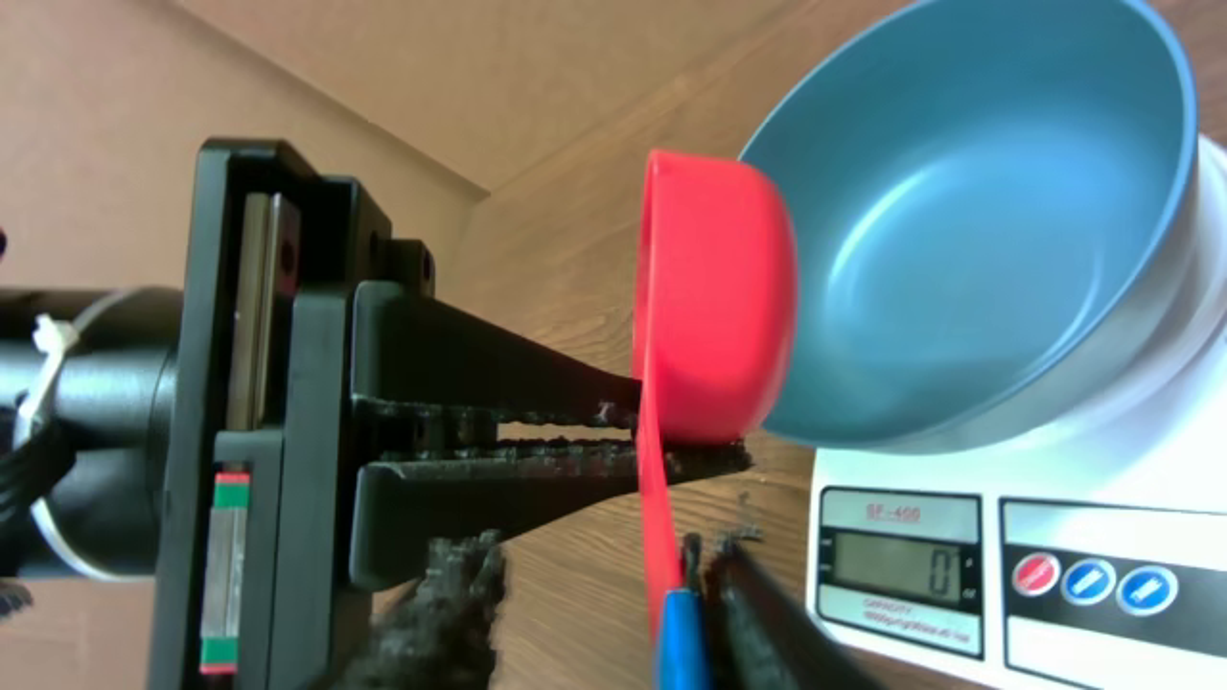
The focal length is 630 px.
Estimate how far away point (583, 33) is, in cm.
57.9
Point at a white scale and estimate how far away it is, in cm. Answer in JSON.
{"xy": [1020, 556], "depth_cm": 21.0}
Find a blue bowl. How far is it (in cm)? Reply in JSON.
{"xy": [978, 150], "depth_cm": 24.9}
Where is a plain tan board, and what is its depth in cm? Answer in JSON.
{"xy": [487, 77], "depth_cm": 67.4}
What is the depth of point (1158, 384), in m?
0.188
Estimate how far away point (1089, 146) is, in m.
0.213
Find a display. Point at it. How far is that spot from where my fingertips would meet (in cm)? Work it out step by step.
Where the fingertips would meet: at (606, 570), depth ≈ 9.5 cm
Display: at (892, 564), depth ≈ 24.5 cm
Ahead = object depth - fingertip depth = 24.5 - 9.5 = 15.0 cm
Right of the fingertips ≈ 11.3 cm
Down from the fingertips ≈ 5.3 cm
Distance = sqrt(ahead^2 + right^2 + down^2) = sqrt(15.0^2 + 11.3^2 + 5.3^2) = 19.5 cm
